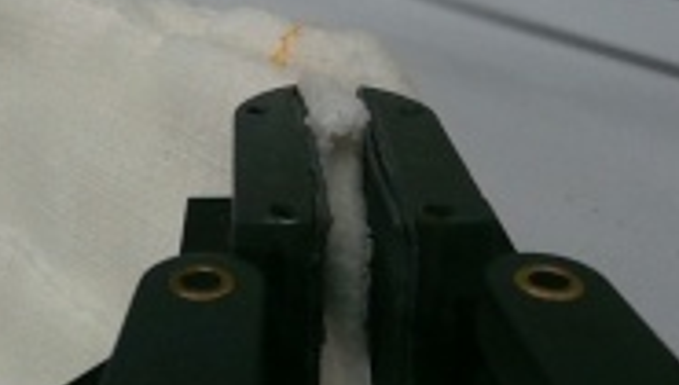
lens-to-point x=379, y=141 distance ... 9cm
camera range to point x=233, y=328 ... 6cm
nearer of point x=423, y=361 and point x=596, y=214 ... Point x=423, y=361
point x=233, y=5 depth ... 20cm
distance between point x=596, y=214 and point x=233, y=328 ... 10cm
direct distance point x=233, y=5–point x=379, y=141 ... 12cm
